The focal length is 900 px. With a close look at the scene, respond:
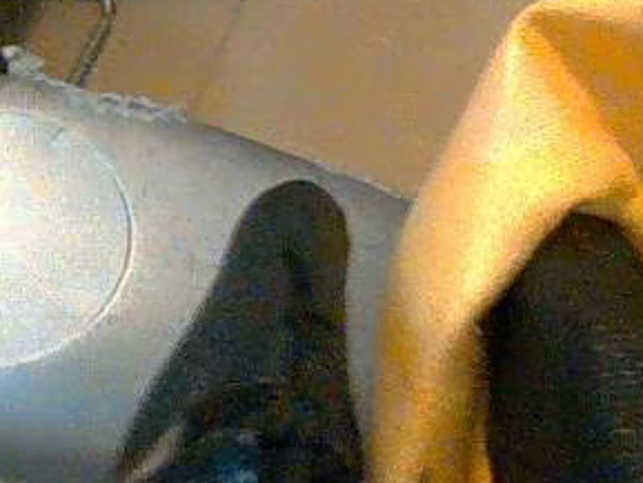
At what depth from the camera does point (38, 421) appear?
6.77 inches

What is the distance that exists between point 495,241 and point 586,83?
0.78 inches

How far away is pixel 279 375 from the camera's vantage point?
0.067 m

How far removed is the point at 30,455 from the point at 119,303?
0.033 meters

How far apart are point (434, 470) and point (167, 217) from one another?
11.4 centimetres

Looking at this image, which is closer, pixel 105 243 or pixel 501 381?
pixel 501 381

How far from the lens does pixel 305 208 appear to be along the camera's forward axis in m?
0.095

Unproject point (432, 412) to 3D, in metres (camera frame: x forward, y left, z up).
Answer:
(0.073, -0.009, -0.014)

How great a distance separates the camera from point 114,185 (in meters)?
0.182

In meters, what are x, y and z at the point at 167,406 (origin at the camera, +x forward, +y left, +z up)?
(0.067, 0.011, -0.012)

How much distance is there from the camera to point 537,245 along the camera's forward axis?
0.235 ft

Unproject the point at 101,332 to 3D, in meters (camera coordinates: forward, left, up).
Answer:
(0.170, 0.041, -0.017)

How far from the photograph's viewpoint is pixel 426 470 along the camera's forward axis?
7.4 cm

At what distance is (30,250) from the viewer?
0.574ft

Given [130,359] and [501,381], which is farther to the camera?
[130,359]

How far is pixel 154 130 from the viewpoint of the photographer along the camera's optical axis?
0.630ft

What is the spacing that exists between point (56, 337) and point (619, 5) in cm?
12.5

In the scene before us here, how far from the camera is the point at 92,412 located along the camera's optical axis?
171 millimetres

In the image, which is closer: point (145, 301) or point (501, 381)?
point (501, 381)

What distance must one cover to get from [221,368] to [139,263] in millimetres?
110
